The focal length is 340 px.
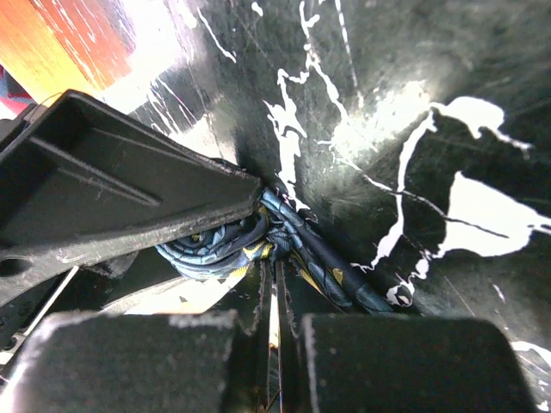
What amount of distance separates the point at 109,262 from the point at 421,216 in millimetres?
126

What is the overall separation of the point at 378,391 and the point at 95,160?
130 millimetres

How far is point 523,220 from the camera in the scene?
4.8 centimetres

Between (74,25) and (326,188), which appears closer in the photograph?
(326,188)

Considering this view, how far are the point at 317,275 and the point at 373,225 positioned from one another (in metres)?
0.039

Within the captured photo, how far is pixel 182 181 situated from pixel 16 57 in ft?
0.881

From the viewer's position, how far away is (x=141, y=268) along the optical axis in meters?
0.147

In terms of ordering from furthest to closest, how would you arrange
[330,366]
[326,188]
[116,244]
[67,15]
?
1. [67,15]
2. [116,244]
3. [326,188]
4. [330,366]

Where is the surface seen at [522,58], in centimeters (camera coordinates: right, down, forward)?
(2.5, -1.6, 3.4)

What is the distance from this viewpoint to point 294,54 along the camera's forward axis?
6.1 centimetres

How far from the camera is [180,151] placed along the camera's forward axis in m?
0.127

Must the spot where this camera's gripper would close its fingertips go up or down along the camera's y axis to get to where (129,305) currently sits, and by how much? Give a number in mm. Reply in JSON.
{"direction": "down", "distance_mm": 24}

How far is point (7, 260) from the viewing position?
0.104m

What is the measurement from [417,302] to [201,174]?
3.32 inches

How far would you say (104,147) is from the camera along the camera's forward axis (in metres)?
0.130

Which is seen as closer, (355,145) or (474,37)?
(474,37)

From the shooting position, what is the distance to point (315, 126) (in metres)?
0.073

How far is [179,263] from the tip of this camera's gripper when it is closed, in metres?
0.042

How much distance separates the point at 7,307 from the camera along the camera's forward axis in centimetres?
12.9

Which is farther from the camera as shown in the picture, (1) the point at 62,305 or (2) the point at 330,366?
(1) the point at 62,305

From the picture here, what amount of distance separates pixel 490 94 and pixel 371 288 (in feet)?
0.263

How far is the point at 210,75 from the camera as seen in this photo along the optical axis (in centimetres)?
9.6

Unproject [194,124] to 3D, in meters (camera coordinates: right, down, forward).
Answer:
(-0.036, -0.037, 0.144)

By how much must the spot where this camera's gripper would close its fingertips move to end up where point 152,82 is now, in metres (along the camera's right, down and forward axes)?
(-0.055, -0.077, 0.000)

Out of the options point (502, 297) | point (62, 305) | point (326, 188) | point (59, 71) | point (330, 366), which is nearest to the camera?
point (330, 366)

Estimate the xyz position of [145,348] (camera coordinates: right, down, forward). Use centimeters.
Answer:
(-1.3, 1.3, 3.2)

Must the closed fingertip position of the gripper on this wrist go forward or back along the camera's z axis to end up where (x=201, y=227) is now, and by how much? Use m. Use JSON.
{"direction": "back", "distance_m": 0.030}
